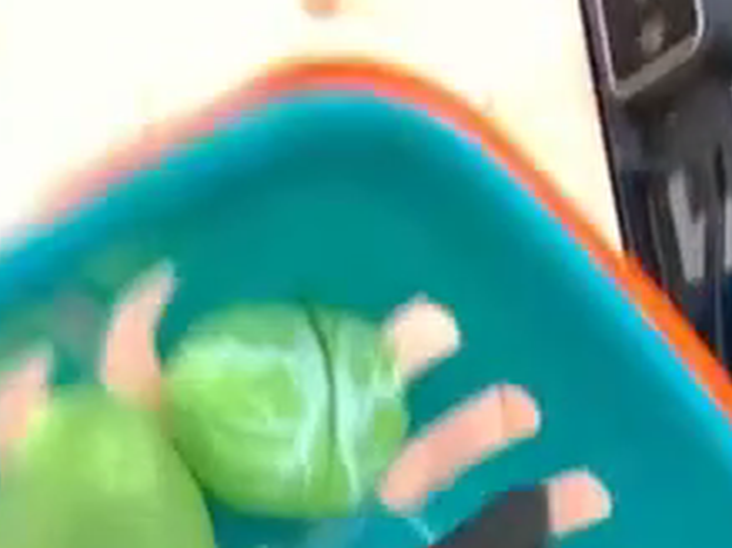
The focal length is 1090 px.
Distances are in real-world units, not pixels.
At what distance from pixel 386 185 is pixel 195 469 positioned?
7.4 cm

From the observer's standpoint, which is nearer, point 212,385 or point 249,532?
point 212,385

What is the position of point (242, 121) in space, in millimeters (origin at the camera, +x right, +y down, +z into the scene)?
(-19, -24, 189)

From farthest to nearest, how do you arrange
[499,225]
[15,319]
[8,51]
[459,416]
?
[8,51], [459,416], [499,225], [15,319]

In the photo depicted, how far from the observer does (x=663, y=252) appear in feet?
1.128

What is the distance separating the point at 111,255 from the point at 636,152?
0.682 ft

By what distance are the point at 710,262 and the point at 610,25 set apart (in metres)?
0.083

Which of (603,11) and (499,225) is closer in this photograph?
(499,225)

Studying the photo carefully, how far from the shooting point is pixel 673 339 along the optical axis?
8.84 inches

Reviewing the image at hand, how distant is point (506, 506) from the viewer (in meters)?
0.098

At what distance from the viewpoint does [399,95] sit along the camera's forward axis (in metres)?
0.210

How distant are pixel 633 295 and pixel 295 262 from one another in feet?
0.229

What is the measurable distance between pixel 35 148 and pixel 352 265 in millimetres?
89

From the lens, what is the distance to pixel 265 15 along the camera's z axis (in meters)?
0.317

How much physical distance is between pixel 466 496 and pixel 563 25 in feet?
0.548

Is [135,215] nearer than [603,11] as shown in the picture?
Yes

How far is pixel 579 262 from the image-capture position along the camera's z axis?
0.219 metres

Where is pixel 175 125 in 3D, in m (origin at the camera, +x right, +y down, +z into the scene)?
(-0.045, -0.037, 0.297)

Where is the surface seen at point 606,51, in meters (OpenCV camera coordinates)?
(0.076, -0.071, 0.343)

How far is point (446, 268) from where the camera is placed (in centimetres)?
23.5

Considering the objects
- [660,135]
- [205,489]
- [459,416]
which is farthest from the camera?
[660,135]

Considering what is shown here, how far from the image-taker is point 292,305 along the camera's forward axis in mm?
244

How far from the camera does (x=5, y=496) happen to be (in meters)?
0.220
